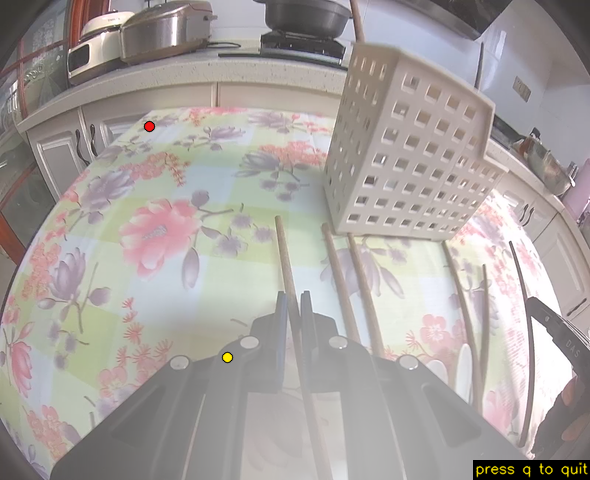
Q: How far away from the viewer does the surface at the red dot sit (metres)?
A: 0.291 metres
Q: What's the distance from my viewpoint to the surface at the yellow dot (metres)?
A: 0.065 metres
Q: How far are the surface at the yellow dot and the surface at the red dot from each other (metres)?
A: 0.393 metres
